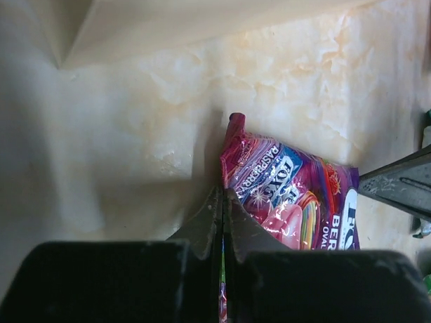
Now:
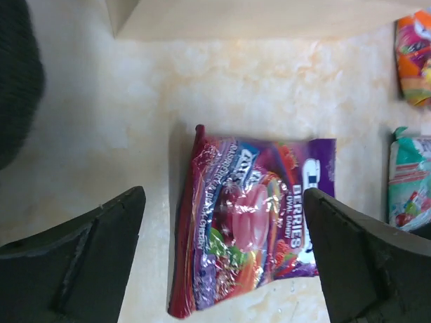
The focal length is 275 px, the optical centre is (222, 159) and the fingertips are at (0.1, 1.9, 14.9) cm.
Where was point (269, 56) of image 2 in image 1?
[287, 47]
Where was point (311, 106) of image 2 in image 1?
[338, 103]
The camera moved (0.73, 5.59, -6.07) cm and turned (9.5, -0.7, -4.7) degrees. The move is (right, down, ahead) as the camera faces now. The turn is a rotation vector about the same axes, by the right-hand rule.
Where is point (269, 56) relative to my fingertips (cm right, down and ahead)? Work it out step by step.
Same point in image 1: (287, 47)
Lens distortion: small
Without the rotation = (287, 47) rotated by (-9.5, 0.7, 4.7) degrees = (294, 102)
Disparity in y = 102 − 56 = 46 px
Pixels from centre = 102 − 159 = -57 px
Depth = (focal length × move down − pixels from centre × move ahead) ÷ disparity = (275 × 5.59 − (-57) × (-6.07)) ÷ 46 = (1537.25 − 345.99) ÷ 46 = 1191.26 ÷ 46 = 25.9 cm
Right of the camera = (x − centre x) × depth ÷ focal length = (269 − 222) × 25.9 ÷ 275 = 4.4 cm
Down from the camera = (y − centre y) × depth ÷ focal length = (56 − 159) × 25.9 ÷ 275 = -9.7 cm
Offset = (right, down, depth) − fingertips = (4.4, -9.7, 25.9) − (0.1, 1.9, 14.9) = (4.3, -11.6, 11.0) cm
Between the fingers? no
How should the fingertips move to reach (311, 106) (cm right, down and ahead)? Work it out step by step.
Same point in image 1: (338, 103)
Lens distortion: small
Without the rotation = (338, 103) rotated by (-9.5, 0.7, 4.7) degrees = (342, 159)
Disparity in y = 159 − 106 = 53 px
Pixels from centre = 159 − 159 = 0 px
Depth = (focal length × move down − pixels from centre × move ahead) ÷ disparity = (275 × 5.59 − 0 × (-6.07)) ÷ 53 = (1537.25 − 0) ÷ 53 = 1537.25 ÷ 53 = 29.0 cm
Right of the camera = (x − centre x) × depth ÷ focal length = (311 − 222) × 29.0 ÷ 275 = 9.4 cm
Down from the camera = (y − centre y) × depth ÷ focal length = (106 − 159) × 29.0 ÷ 275 = -5.6 cm
Offset = (right, down, depth) − fingertips = (9.4, -5.6, 29.0) − (0.1, 1.9, 14.9) = (9.3, -7.5, 14.1) cm
Between the fingers? no
